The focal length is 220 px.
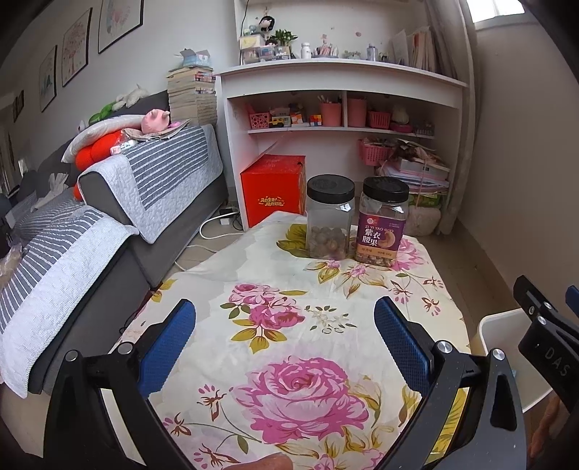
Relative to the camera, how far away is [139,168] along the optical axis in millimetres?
604

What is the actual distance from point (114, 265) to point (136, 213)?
18.7 cm

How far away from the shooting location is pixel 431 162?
2.545ft

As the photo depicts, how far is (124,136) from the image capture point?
2.101 feet

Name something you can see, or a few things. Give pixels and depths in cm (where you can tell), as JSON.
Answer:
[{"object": "purple-labelled cashew jar", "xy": [384, 222], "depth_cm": 38.8}, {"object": "floral-cloth worktop", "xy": [290, 347], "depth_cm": 31.3}, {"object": "clear jar", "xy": [330, 217]}]

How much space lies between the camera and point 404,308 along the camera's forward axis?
0.348 meters

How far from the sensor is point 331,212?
0.405 meters

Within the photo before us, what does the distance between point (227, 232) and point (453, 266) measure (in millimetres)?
1082

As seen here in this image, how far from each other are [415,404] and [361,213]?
1.128ft

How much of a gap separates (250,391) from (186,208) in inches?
33.25

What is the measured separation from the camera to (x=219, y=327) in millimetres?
349

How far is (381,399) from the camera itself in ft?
0.731

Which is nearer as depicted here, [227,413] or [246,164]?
[227,413]

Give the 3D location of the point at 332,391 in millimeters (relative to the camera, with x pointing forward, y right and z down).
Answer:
(248, 65, 208)

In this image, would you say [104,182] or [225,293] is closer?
[225,293]

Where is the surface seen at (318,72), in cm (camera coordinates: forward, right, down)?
(63.7, 12.1, -60.8)

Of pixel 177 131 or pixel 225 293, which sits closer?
pixel 225 293

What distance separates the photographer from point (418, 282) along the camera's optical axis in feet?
1.270
